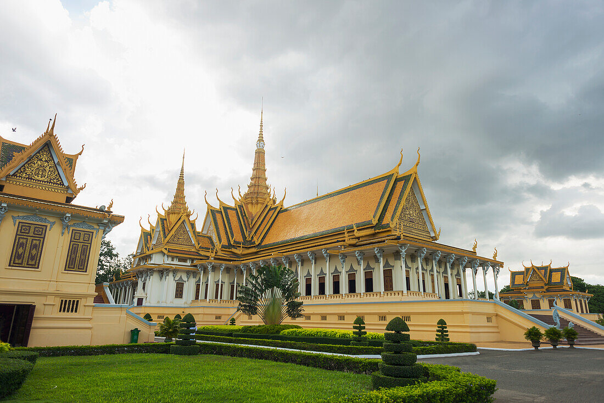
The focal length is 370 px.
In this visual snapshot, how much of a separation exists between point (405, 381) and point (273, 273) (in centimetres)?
1154

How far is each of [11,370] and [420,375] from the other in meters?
6.69

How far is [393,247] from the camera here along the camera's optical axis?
22.8m

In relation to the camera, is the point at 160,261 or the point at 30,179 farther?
the point at 160,261

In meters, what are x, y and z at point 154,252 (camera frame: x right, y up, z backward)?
(-13.57, -4.71, -33.97)

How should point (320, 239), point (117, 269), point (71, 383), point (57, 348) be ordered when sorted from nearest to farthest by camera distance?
point (71, 383), point (57, 348), point (320, 239), point (117, 269)

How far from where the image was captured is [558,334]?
15188 mm

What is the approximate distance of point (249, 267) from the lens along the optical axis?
1336 inches

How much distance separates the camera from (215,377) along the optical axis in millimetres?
8023

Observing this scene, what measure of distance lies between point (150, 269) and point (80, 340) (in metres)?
20.2

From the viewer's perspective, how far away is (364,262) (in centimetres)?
2603

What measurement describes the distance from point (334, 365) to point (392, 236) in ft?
46.9

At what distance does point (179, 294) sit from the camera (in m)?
34.2

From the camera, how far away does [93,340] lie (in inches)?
584

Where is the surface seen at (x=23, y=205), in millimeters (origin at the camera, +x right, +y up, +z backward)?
(-10498, -135, -13984)

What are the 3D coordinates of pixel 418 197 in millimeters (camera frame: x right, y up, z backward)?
(9042, 321, -28844)

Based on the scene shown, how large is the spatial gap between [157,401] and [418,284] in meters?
21.6

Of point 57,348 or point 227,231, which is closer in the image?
point 57,348

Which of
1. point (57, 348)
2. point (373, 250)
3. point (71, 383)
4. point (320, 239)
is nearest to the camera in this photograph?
point (71, 383)

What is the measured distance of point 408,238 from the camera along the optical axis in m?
24.0

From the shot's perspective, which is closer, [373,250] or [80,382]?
[80,382]

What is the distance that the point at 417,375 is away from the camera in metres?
6.55

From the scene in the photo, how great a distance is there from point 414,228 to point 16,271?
75.5 feet
